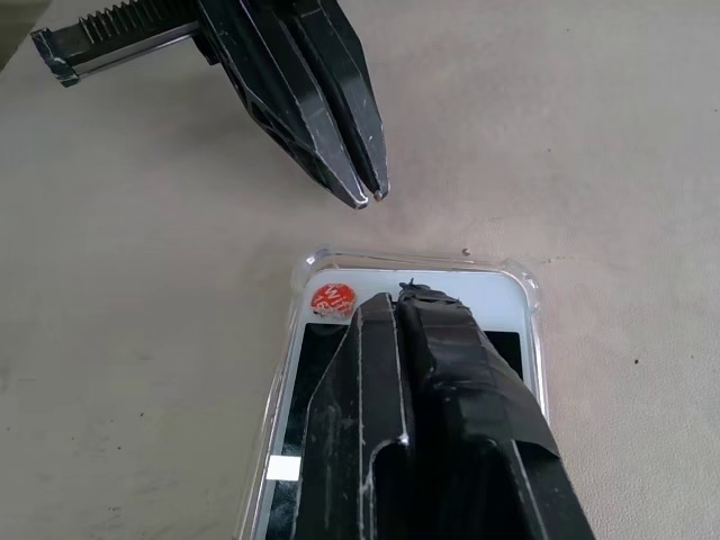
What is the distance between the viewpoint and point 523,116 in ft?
0.433

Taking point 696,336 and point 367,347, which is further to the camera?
point 696,336

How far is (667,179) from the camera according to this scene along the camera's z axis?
11.4cm

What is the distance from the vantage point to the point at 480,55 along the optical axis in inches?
5.71

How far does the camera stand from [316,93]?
0.106 m

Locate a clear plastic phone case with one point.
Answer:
(529, 295)

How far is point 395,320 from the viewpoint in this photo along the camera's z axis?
8.3 centimetres

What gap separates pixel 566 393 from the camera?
0.093 m

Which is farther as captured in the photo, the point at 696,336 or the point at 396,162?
the point at 396,162

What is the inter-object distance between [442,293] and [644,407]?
0.154 feet

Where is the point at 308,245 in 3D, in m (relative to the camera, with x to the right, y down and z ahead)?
(-0.012, -0.006, 0.117)

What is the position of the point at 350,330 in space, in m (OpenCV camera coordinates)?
(-0.001, 0.011, 0.079)

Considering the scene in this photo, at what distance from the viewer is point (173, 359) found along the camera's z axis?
10.5 cm

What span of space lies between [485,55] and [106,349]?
0.143 metres

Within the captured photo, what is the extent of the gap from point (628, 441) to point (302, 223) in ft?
0.293

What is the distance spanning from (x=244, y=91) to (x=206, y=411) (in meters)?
0.076

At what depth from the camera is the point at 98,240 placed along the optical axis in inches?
4.90
